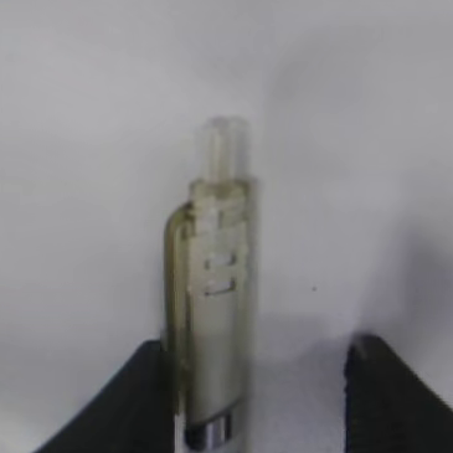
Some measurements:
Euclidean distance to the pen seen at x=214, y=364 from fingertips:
0.4 in
